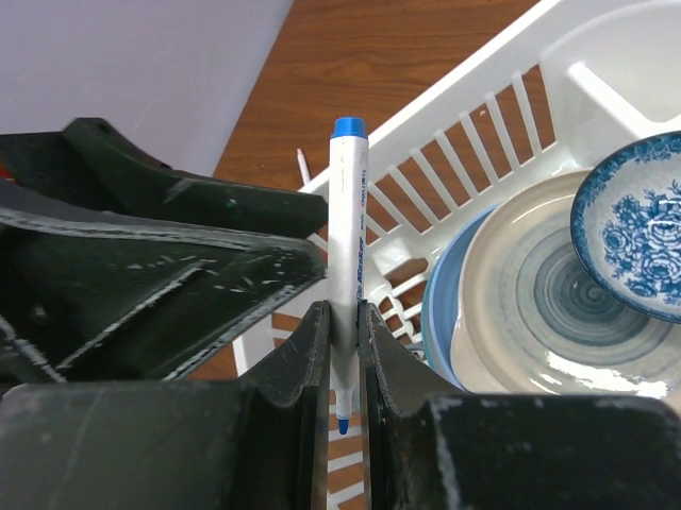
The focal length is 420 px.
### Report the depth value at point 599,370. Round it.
27cm

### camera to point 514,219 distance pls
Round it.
33cm

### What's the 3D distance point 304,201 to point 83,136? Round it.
10cm

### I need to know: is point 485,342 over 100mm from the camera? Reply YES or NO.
YES

